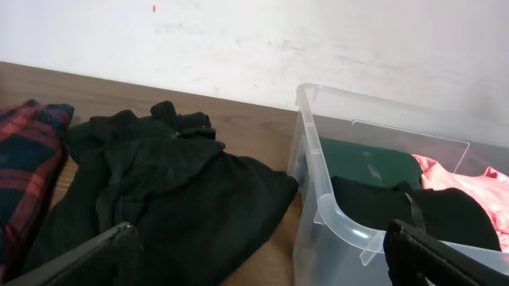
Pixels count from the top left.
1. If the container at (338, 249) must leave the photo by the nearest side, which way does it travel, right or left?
right
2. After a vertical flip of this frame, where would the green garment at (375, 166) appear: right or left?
right
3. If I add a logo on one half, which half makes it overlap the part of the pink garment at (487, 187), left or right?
right
